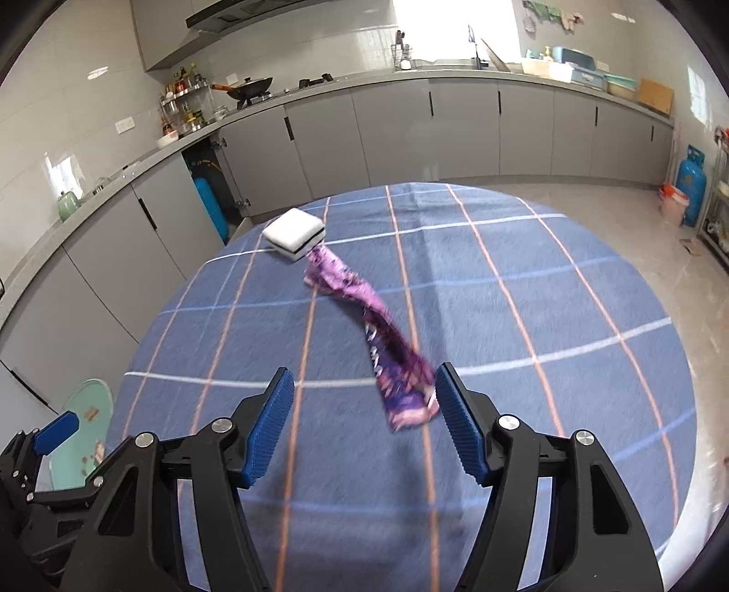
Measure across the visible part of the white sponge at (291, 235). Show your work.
Real size ~ 6.2 cm
Endpoints: (275, 249), (314, 216)
Apparent size = sqrt((314 - 275)**2 + (249 - 216)**2) = 51 px
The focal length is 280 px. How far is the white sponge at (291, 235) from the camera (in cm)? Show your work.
Distance from the camera = focal length * real size / apparent size = 280 * 6.2 / 51 = 34.0 cm
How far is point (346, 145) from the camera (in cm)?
145.7
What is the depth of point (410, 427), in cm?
16.7
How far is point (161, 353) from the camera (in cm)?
24.5
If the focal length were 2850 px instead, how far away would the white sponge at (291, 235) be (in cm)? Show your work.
Distance from the camera = focal length * real size / apparent size = 2850 * 6.2 / 51 = 346.5 cm
